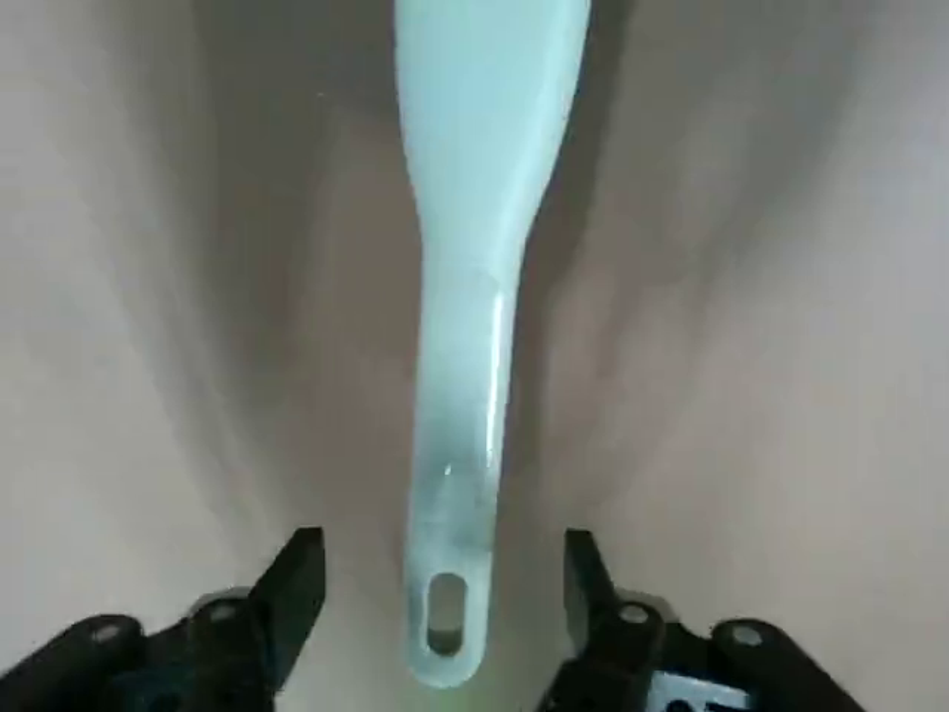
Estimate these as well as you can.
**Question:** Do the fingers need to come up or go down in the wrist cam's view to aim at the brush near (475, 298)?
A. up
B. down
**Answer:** A.

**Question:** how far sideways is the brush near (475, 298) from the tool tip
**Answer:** 0.8cm right

